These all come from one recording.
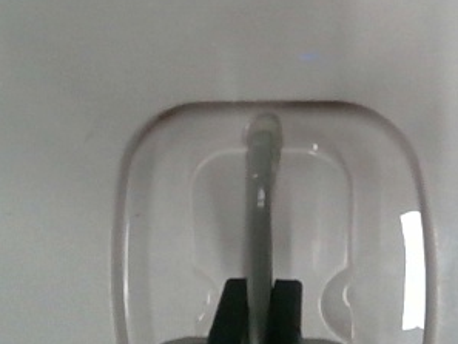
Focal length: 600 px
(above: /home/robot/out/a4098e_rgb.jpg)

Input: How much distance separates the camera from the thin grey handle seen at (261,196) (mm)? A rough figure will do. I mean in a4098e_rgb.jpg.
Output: 169
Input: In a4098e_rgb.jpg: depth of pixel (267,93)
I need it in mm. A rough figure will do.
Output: 170
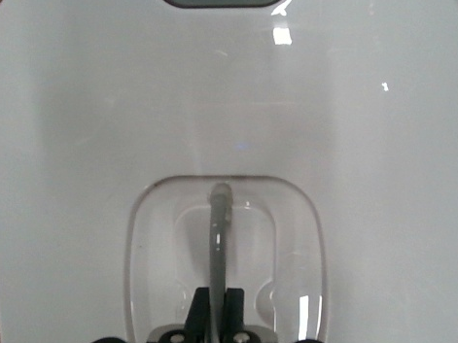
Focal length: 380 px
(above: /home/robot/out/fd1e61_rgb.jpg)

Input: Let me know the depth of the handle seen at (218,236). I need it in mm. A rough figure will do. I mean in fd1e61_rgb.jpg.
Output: 164
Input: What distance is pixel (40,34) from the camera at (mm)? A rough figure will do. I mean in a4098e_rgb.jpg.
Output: 181
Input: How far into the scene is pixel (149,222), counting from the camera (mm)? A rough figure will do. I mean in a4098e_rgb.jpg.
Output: 188
